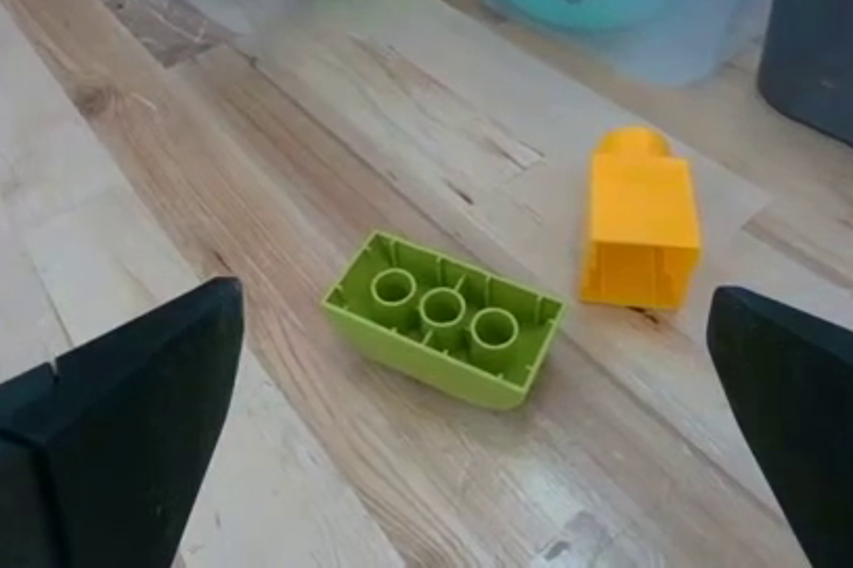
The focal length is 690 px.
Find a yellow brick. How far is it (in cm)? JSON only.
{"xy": [642, 223], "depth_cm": 20.0}
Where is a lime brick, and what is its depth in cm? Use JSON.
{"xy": [443, 317], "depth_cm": 20.1}
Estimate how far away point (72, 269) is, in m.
0.244
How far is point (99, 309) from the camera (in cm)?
23.1
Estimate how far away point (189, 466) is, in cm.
8.9
